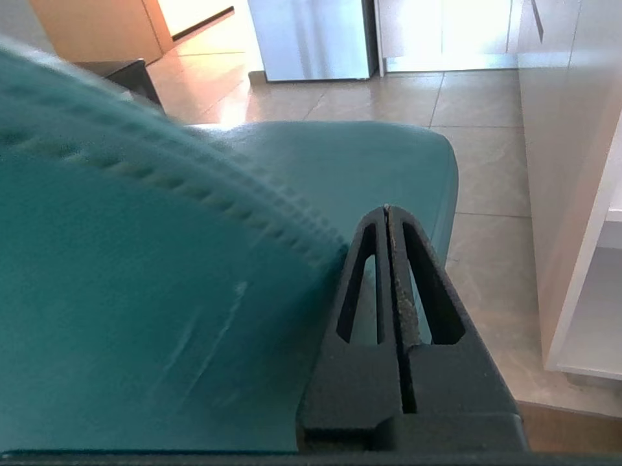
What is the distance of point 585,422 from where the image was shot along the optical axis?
2.328 feet

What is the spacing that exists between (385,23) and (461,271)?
1525 millimetres

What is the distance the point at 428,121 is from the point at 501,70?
595 millimetres

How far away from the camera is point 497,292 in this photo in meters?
0.98

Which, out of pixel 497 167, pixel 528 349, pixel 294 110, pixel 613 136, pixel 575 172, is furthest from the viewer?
pixel 294 110

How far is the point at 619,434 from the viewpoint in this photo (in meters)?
0.68

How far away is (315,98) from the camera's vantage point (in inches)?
85.64

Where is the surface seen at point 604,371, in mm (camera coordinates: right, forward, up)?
(501, 652, -238)

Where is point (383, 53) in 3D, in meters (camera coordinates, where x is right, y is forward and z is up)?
(0.384, 2.150, 0.947)

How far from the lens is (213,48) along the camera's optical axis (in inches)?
123.90

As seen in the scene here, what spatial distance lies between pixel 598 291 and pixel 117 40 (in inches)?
125.18

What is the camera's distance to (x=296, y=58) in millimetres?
2266

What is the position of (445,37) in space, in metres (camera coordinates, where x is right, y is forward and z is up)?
(0.671, 1.999, 0.974)

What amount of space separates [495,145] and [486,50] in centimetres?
77.3

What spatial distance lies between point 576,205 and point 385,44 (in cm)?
182.7

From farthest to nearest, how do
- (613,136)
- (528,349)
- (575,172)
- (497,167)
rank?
(497,167)
(528,349)
(575,172)
(613,136)

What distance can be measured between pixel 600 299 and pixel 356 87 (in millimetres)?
1711

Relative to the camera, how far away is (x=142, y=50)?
310.4cm

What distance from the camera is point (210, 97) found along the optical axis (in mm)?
2488

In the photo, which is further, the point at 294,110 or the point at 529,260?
the point at 294,110

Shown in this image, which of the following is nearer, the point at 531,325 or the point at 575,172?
the point at 575,172

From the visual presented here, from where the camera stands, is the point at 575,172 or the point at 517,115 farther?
the point at 517,115

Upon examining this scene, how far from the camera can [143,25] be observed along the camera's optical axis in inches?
121.78
